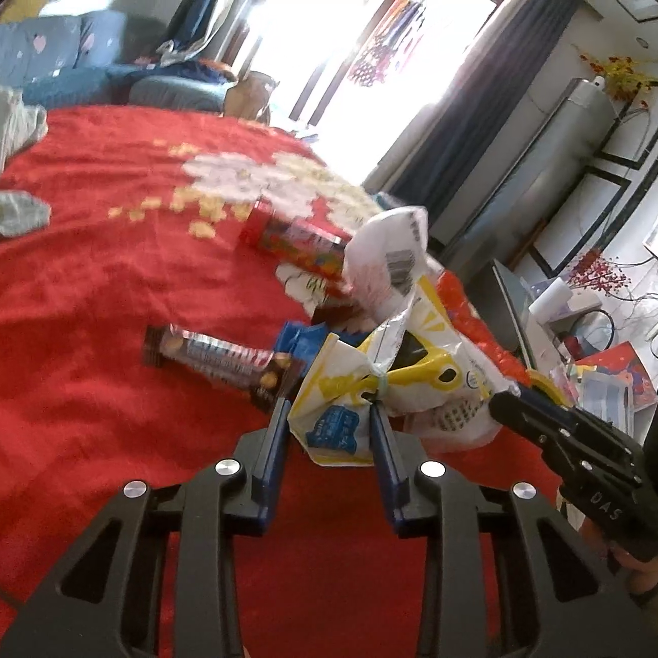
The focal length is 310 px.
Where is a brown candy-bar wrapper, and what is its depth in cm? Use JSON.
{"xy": [216, 357], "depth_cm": 13.6}
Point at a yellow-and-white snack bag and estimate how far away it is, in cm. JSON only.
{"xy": [348, 405], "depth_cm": 11.3}
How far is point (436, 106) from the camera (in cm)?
152.4
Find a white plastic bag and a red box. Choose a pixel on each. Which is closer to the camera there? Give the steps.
White plastic bag: at (388, 248), depth ≈ 18.0 cm
Red box: at (292, 241), depth ≈ 23.6 cm
Compare the depths: 18.0 < 23.6
Closer: white plastic bag
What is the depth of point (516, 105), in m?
1.36
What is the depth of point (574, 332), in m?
1.04
